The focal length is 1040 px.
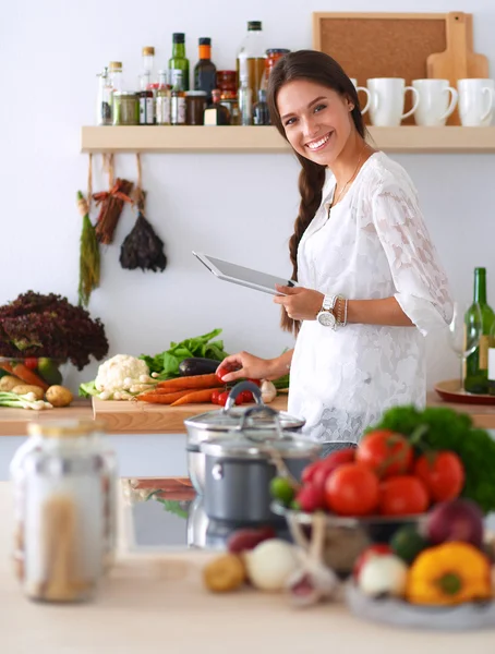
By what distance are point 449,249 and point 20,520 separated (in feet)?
8.76

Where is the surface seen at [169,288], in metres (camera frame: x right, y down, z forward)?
(-0.26, -0.13, 3.46)

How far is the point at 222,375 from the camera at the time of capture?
2.57 m

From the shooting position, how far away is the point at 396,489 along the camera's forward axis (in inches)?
43.4

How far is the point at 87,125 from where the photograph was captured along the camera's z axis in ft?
10.9

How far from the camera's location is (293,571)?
1.11 m

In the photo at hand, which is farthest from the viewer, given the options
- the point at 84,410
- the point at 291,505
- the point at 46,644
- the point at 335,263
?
the point at 84,410

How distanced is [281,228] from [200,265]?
30cm

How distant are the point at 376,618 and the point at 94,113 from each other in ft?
8.67

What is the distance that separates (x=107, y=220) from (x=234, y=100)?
1.85 ft

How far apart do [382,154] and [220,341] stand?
1.24 meters

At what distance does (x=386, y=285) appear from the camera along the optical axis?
2.19m

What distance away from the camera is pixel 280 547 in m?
1.12

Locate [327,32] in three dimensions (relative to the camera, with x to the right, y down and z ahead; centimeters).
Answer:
(27, -98, 343)

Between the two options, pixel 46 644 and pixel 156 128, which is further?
pixel 156 128

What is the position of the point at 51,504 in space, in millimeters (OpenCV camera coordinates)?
(-199, 181, 1056)

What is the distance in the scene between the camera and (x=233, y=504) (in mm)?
1347

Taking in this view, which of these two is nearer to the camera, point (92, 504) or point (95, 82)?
point (92, 504)

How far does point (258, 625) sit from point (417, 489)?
22 cm

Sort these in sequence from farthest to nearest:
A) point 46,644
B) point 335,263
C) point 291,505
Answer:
point 335,263
point 291,505
point 46,644

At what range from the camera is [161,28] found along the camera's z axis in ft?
11.1

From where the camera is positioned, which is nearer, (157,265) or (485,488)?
(485,488)

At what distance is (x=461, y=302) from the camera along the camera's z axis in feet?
11.7
